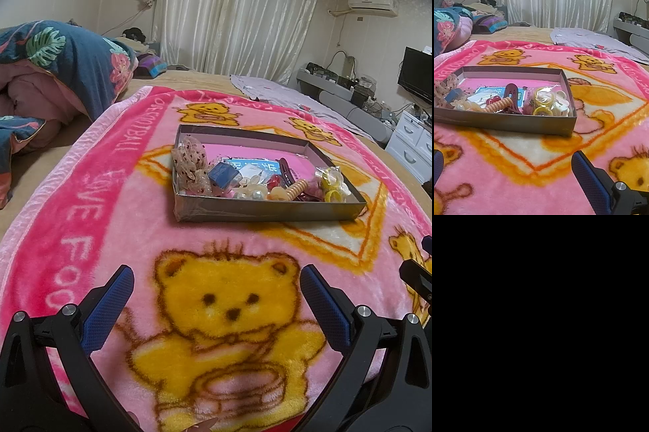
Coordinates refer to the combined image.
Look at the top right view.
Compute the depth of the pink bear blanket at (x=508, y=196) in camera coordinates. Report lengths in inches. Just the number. 6.5
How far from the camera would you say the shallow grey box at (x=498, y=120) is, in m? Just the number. 0.253
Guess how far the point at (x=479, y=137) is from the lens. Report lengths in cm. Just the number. 24.6
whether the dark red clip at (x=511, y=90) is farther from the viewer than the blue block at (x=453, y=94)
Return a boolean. True
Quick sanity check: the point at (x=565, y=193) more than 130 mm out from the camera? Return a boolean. True
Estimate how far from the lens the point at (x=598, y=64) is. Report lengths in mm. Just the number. 637
